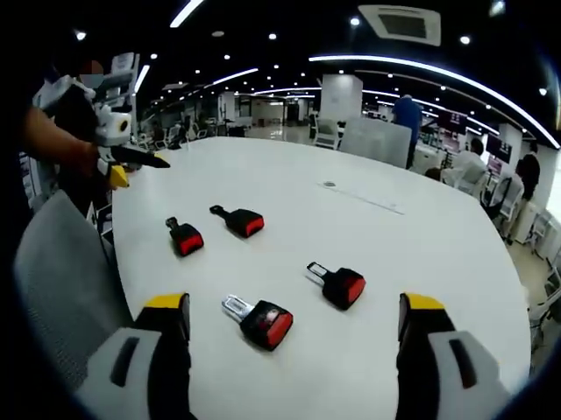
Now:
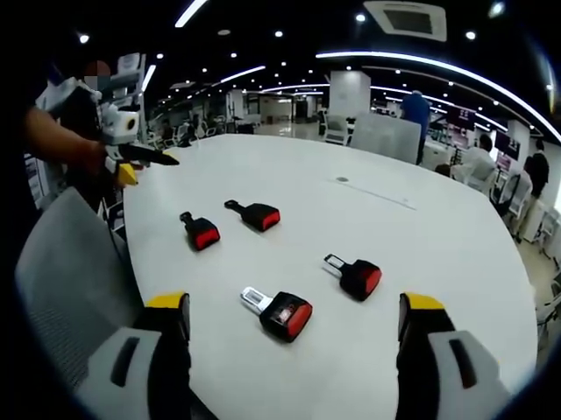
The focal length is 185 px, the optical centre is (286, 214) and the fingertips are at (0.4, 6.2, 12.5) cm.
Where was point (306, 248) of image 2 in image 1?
[290, 255]
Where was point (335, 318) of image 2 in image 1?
[317, 327]
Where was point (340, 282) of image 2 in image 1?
[323, 290]
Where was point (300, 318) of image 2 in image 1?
[280, 326]
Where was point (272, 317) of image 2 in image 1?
[253, 325]
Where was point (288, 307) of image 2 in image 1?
[269, 316]
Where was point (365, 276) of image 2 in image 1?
[348, 285]
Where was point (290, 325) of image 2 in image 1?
[271, 333]
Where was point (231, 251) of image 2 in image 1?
[215, 258]
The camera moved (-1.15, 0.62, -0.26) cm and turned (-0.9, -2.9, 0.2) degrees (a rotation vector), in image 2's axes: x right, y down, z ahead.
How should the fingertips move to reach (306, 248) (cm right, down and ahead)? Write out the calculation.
Same point in image 1: (290, 255)
Lens distortion: small
Without the rotation = (290, 255) rotated by (0.9, 2.9, -0.2) degrees = (299, 252)
Shift in x = 299 − 306 = -7 px, too small to triangulate
Depth by eye ≈ 30.4 cm
Right of the camera = (x − centre x) × depth / focal length = (306 − 286) × 30.4 / 185 = 3.3 cm
Down from the camera = (y − centre y) × depth / focal length = (248 − 214) × 30.4 / 185 = 5.6 cm
Offset = (right, down, depth) − fingertips = (3.3, 5.6, 30.4) − (0.4, 6.2, 12.5) = (2.9, -0.6, 17.9) cm
Is that point where the fingertips would close? no
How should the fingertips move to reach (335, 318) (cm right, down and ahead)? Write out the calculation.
Same point in image 1: (317, 327)
Lens distortion: too large to triangulate
Depth by eye ≈ 19.4 cm
Right of the camera ≈ 5.9 cm
Down from the camera ≈ 12.7 cm
Offset = (right, down, depth) − fingertips = (5.9, 12.7, 19.4) − (0.4, 6.2, 12.5) = (5.5, 6.5, 6.9) cm
Is that point where the fingertips would close? no
